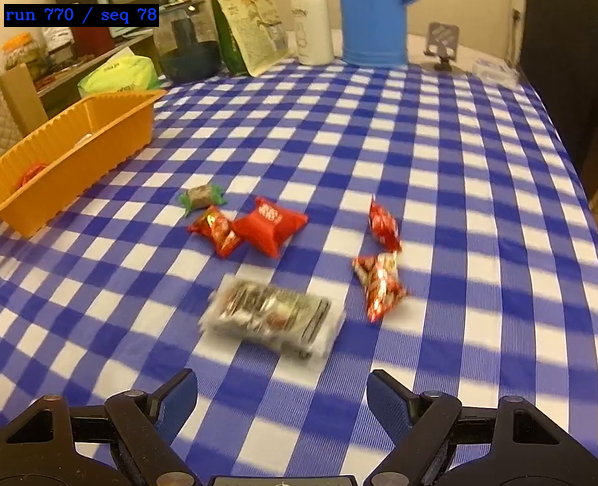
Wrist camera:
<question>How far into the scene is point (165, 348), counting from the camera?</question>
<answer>22.9 cm</answer>
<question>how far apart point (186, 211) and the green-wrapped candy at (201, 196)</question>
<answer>2.1 cm</answer>
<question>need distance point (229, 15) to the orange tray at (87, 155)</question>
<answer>37.5 cm</answer>
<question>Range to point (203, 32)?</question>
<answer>59.0 cm</answer>
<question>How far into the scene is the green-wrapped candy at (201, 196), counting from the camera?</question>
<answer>33.1 cm</answer>
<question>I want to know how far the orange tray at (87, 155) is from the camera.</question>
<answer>36.7 cm</answer>
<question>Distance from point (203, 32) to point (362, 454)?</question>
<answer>69.2 cm</answer>
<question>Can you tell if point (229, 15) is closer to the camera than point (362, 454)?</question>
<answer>no</answer>
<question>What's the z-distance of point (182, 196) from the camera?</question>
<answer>34.5 cm</answer>
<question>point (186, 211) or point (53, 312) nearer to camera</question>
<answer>point (53, 312)</answer>
